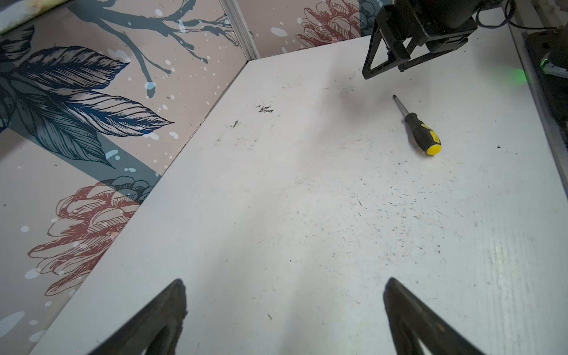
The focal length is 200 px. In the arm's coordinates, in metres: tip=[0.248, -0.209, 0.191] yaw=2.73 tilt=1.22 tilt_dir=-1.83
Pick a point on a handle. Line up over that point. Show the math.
Handle: at (427, 138)
Where the gripper would land: (342, 328)
Error right in the image ≈ 0.171 m
Error up in the image ≈ 0.204 m
Image right, in the arm's axes = (cos(yaw), sin(yaw)) = (cos(2.73), sin(2.73)) = (-0.916, 0.400)
Image up, in the arm's axes = (-sin(yaw), cos(yaw)) = (-0.400, -0.916)
Move = error right × image right + error up × image up = 0.171 × (-0.916, 0.400) + 0.204 × (-0.400, -0.916) = (-0.238, -0.118) m
Target = tip + move = (0.248, -0.209) + (-0.238, -0.118) = (0.010, -0.327) m
Length of the move = √((-0.238)² + (-0.118)²) = 0.266 m
Lined up before the move (within 0.02 m)? 0.266 ≥ 0.02, so no
